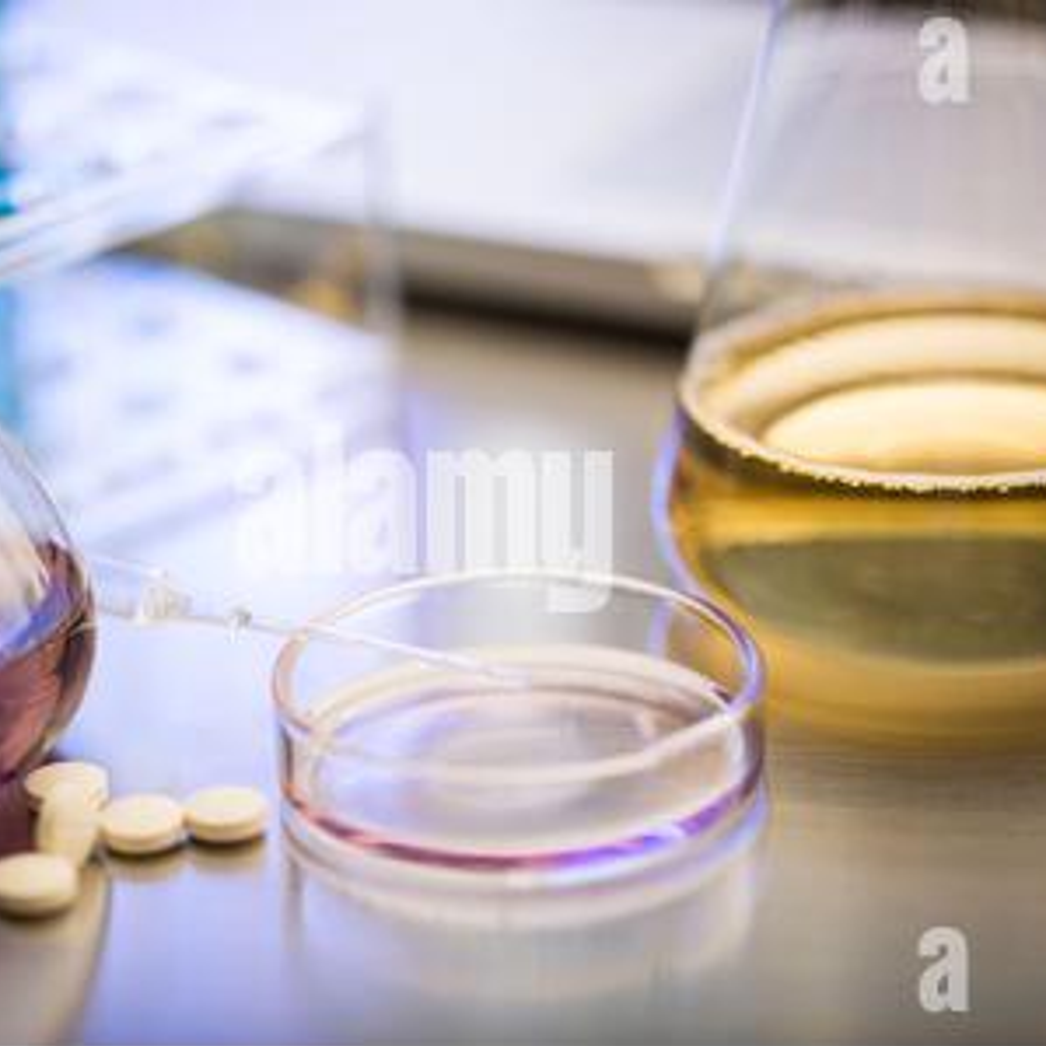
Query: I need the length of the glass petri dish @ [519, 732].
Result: 6.1 cm
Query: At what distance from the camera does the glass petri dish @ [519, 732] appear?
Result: 54.7 cm
